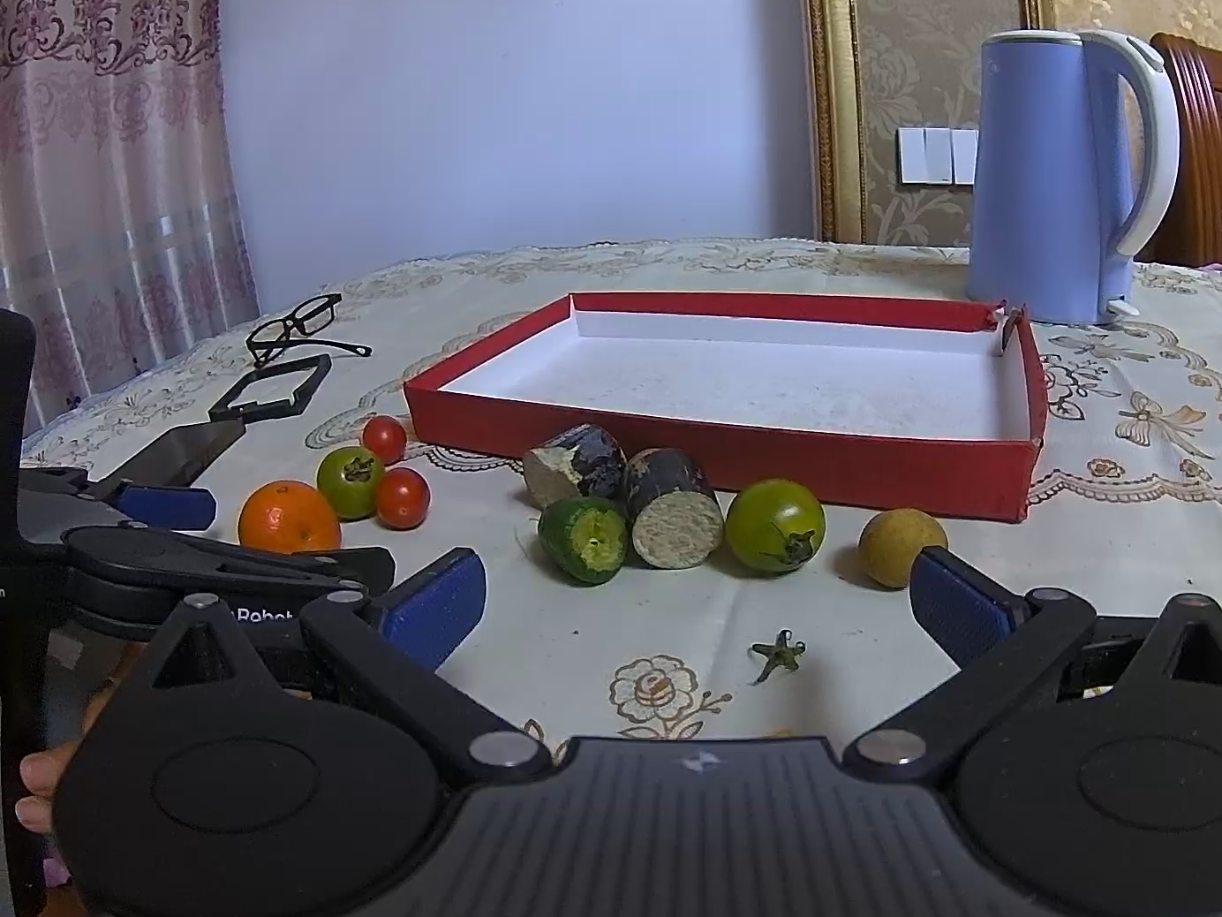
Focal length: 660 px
### If a cloth is pulled across the picture starting from the right edge, which gets covered first: the dark-skinned root chunk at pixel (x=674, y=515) or the blue kettle?
the blue kettle

### With a single light equally far from each, which of the dark-skinned root chunk or the blue kettle would shade a bigger patch of the surface behind it?
the blue kettle

### Someone mistakenly called the bigger of these two the smaller one. Which did they call smaller, the blue kettle or the dark-skinned root chunk?
the blue kettle

### Would a person facing the camera need to reach to their left to get the blue kettle?
yes

### If the photo were read like a map with north at the top, which of the blue kettle or the dark-skinned root chunk would be further south?
the dark-skinned root chunk

